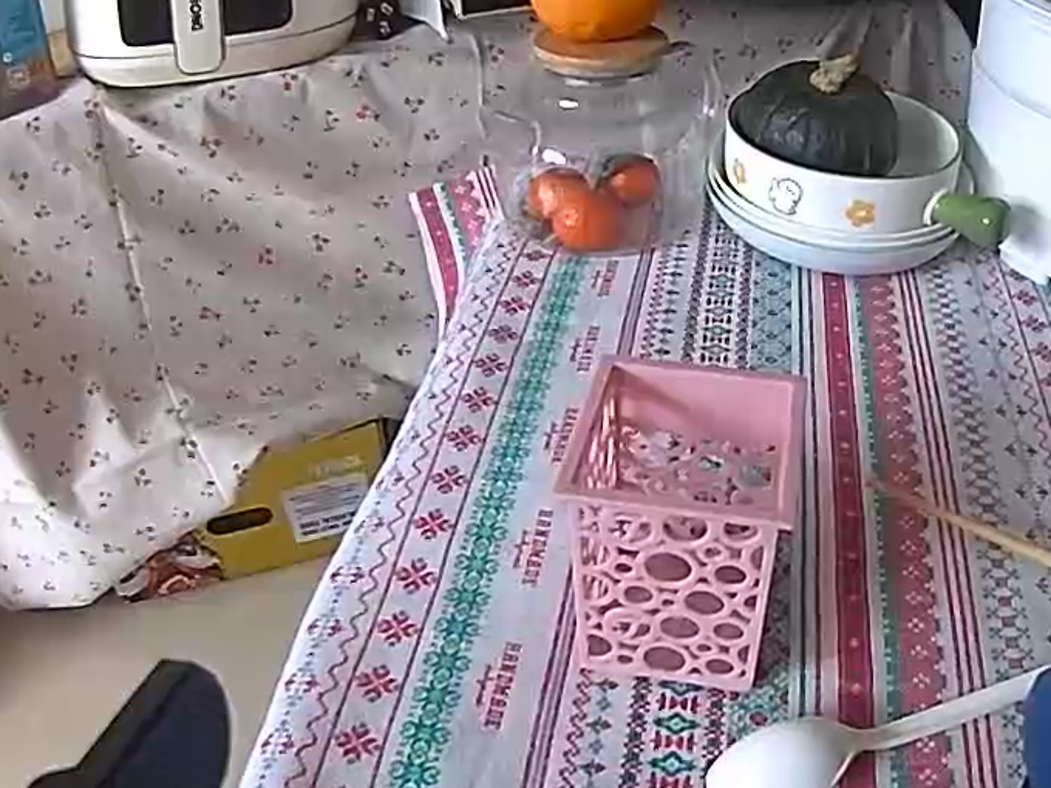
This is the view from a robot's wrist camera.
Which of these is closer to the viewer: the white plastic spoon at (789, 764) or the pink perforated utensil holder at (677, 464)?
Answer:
white plastic spoon
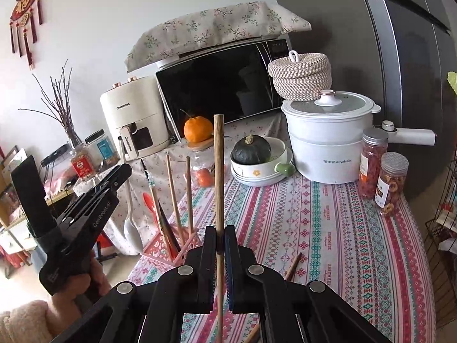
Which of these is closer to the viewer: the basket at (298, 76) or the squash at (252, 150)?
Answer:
basket
